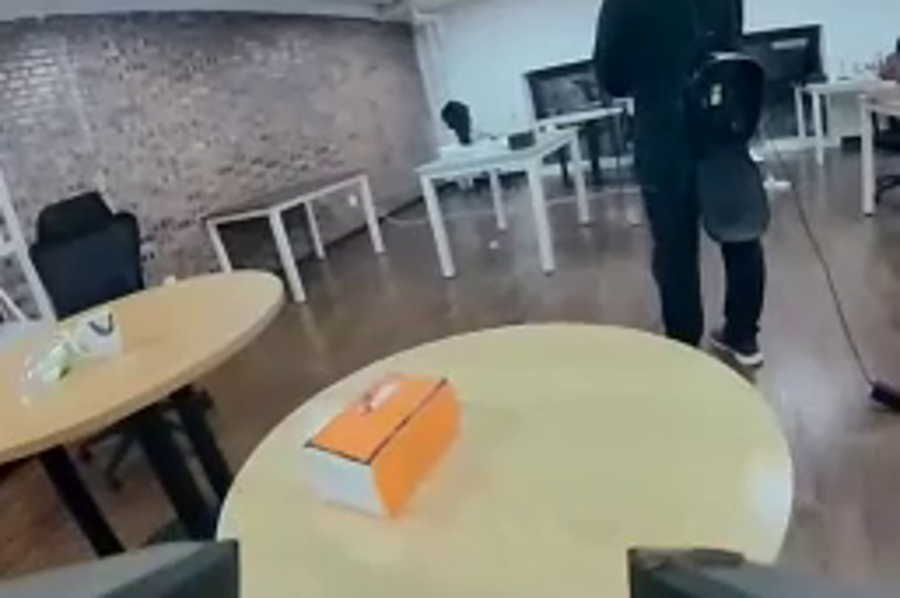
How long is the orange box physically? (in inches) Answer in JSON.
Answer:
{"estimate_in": 6.3}
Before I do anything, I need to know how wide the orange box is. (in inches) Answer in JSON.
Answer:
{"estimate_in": 3.8}
